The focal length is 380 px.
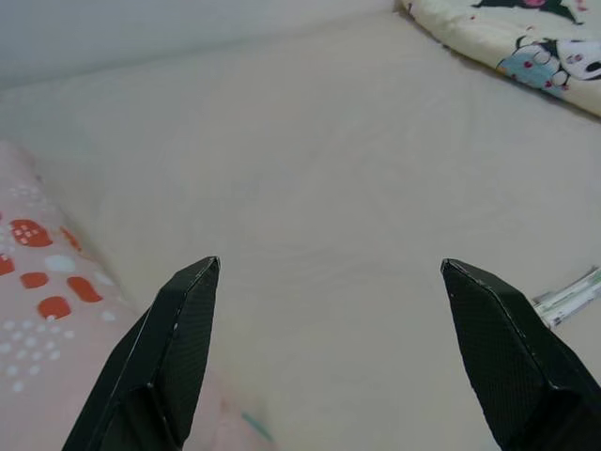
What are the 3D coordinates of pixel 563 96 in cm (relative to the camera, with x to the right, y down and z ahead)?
(47.3, -22.0, 67.4)

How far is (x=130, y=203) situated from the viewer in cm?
55.8

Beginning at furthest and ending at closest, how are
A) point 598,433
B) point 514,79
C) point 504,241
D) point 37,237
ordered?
point 514,79
point 504,241
point 37,237
point 598,433

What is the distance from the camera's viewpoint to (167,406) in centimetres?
7.2

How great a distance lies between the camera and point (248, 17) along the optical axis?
0.85 metres

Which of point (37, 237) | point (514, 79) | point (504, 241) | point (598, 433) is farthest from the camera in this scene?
point (514, 79)

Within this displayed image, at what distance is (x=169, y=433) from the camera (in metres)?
0.07

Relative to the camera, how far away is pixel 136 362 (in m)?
0.07

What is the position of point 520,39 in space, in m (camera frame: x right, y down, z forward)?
(0.410, -0.332, 0.698)

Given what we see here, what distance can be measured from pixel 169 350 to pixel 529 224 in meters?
0.55

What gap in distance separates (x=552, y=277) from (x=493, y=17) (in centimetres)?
62.6

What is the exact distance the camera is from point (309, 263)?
0.48m

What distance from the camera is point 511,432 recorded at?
3.01 inches

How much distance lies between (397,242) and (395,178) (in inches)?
4.81

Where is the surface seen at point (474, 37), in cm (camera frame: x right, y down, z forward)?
(35.4, -36.7, 76.1)

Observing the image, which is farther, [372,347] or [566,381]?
[372,347]

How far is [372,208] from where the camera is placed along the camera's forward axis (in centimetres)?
54.0

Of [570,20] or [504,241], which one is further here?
[570,20]

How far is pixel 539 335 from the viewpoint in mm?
75

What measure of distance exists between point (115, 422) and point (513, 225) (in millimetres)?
552

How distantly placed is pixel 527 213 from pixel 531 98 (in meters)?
0.31

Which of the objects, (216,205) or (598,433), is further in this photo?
(216,205)

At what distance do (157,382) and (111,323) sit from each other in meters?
0.27
